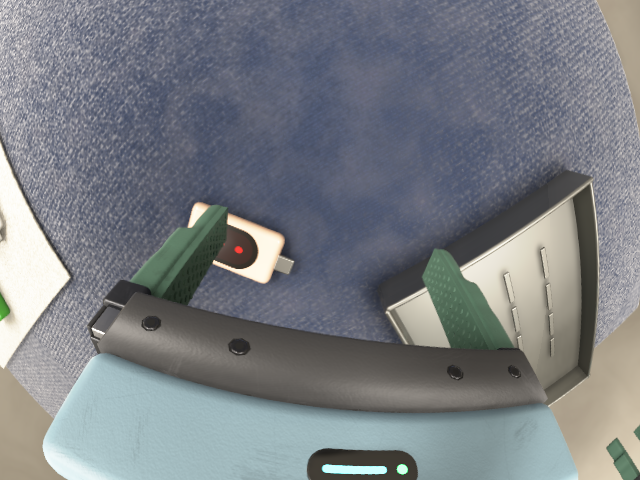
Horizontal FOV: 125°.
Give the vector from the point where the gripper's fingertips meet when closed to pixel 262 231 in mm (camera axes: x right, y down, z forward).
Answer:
(-57, -10, 104)

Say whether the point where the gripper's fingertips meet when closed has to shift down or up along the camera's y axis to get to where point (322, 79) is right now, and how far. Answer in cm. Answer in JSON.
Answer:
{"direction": "up", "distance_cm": 13.8}

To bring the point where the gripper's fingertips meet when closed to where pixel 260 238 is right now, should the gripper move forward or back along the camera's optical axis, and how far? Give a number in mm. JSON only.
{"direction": "forward", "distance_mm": 104}

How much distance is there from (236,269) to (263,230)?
0.047m

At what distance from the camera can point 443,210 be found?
0.262 metres

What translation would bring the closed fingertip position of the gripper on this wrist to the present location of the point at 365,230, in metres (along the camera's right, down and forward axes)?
(0.036, -0.011, 0.117)

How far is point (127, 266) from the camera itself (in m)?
0.284

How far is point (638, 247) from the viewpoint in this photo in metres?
0.279

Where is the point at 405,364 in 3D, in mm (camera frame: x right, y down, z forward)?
(20, 29, 61)

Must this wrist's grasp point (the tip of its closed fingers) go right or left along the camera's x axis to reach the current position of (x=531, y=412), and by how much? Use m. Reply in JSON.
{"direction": "right", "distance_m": 0.045}

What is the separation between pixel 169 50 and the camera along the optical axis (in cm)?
20.6

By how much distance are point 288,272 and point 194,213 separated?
4.08 inches

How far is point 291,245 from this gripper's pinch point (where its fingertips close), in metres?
0.126

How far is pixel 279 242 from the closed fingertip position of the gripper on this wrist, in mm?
115

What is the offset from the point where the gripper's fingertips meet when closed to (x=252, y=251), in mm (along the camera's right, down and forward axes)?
(-67, 8, 109)

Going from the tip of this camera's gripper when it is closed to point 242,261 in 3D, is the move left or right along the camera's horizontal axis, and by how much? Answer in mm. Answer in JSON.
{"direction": "left", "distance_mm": 78}

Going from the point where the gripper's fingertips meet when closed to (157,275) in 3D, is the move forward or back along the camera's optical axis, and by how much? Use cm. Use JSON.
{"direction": "back", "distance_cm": 6.6}

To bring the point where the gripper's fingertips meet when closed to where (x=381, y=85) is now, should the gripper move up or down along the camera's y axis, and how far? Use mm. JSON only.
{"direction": "up", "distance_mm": 134}

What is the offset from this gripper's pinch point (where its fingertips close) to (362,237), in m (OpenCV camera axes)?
(0.034, -0.005, 0.119)

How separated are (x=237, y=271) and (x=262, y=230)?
0.048m
